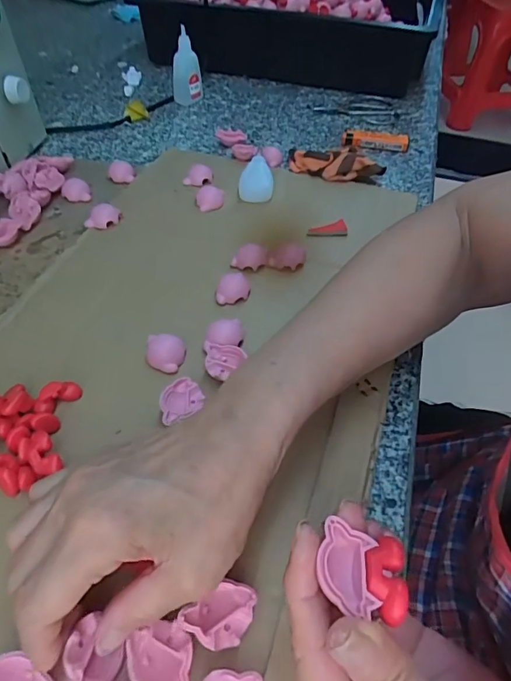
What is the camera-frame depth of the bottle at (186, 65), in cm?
58.4
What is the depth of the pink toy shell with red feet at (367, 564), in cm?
17.9
